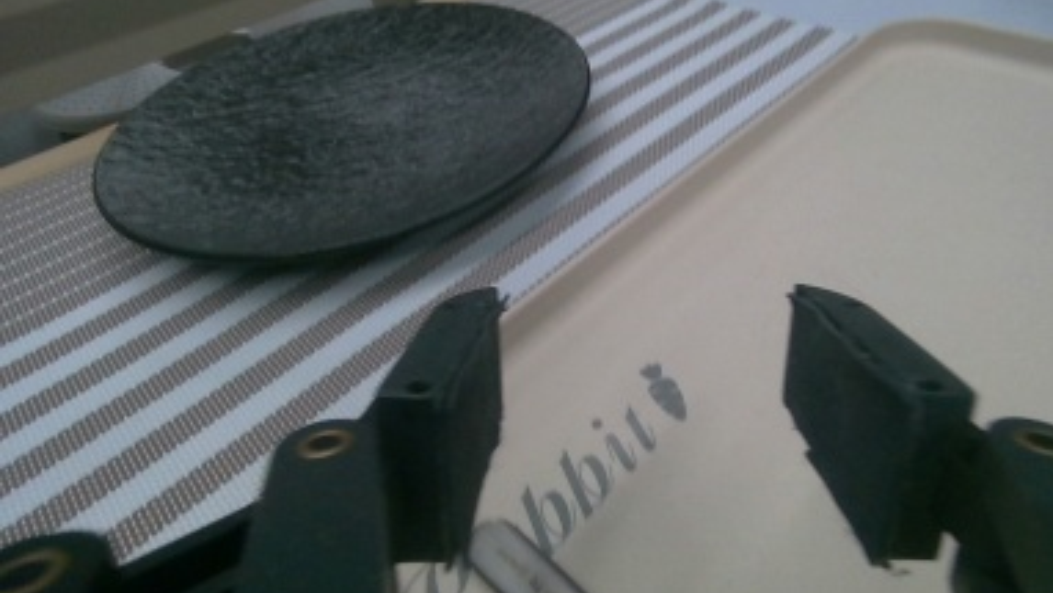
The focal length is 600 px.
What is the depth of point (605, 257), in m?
0.20
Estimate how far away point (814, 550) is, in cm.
13.6
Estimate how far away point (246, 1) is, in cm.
120.1
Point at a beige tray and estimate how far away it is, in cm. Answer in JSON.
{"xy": [968, 199], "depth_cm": 21.4}
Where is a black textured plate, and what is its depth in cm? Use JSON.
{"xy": [343, 119], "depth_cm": 27.6}
